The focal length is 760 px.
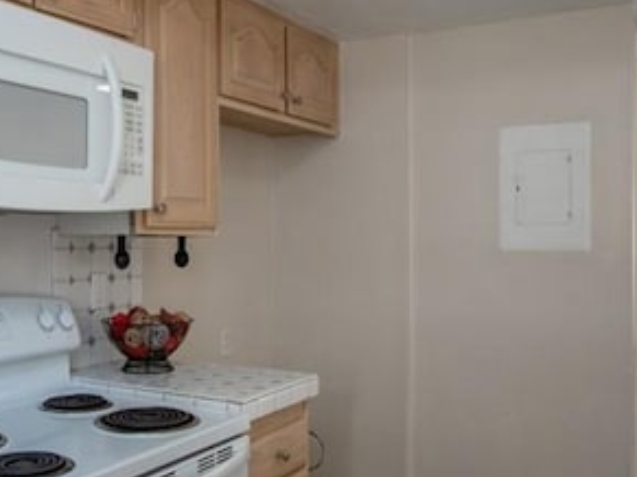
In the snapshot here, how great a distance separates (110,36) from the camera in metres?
1.88

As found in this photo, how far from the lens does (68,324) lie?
2.04 m

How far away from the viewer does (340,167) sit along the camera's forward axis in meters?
3.24

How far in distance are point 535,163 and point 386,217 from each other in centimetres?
59

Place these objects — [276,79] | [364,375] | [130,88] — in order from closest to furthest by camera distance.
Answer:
[130,88] → [276,79] → [364,375]

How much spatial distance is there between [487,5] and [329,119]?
0.71m

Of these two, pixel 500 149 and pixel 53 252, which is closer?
pixel 53 252

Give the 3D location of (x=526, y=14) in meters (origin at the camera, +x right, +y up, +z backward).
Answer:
(0.73, 0.81, -2.93)

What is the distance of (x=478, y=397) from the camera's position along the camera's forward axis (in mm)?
3041

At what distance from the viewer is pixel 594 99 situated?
291 centimetres

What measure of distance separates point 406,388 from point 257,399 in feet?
4.27

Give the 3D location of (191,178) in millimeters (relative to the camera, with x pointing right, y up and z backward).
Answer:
(-373, 175, -2191)

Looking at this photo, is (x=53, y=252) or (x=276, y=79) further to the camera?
(x=276, y=79)

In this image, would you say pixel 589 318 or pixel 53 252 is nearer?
pixel 53 252

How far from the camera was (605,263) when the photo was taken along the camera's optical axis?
9.46 feet

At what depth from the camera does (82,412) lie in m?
1.81

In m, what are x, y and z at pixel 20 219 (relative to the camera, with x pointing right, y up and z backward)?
(-0.83, 0.05, -2.04)

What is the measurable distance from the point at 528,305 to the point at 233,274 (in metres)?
1.11

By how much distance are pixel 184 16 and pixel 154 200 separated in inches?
22.1

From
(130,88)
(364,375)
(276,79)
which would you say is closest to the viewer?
(130,88)

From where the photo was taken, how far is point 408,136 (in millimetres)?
3150

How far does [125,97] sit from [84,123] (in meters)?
0.18

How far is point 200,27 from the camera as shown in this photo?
2251mm
